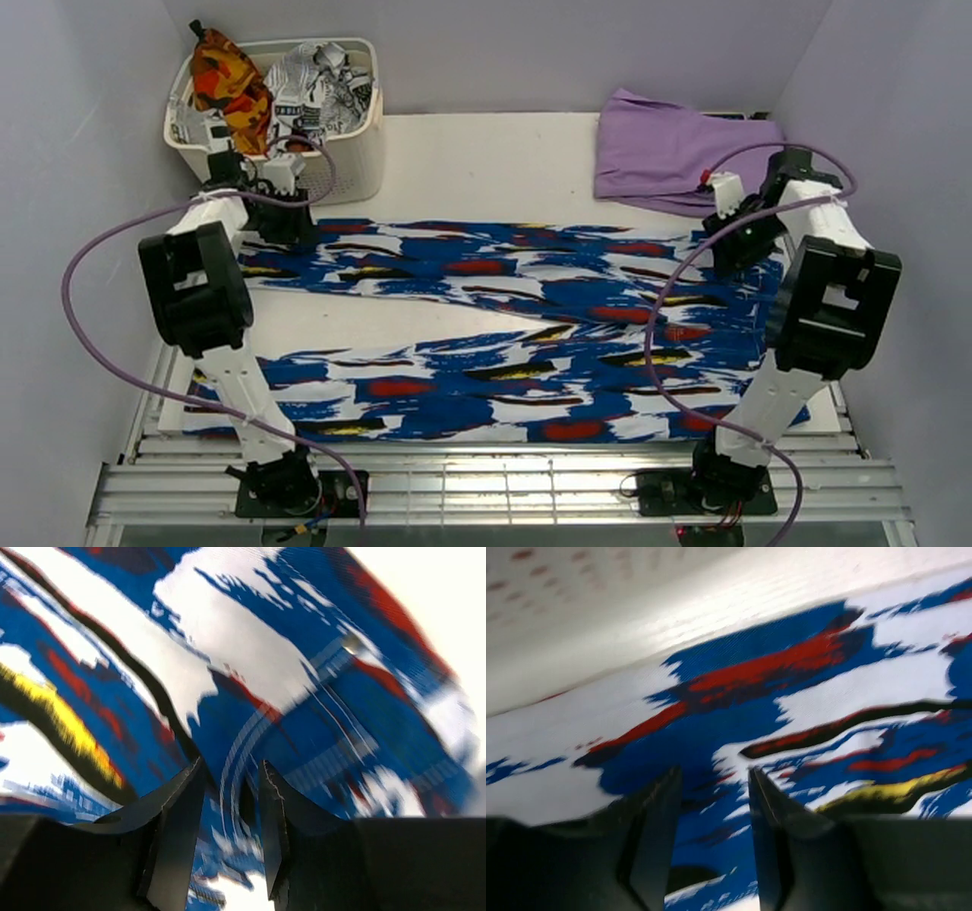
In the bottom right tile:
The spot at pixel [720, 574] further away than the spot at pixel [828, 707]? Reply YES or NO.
NO
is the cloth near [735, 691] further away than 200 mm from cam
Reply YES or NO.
NO
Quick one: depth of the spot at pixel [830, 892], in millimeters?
36
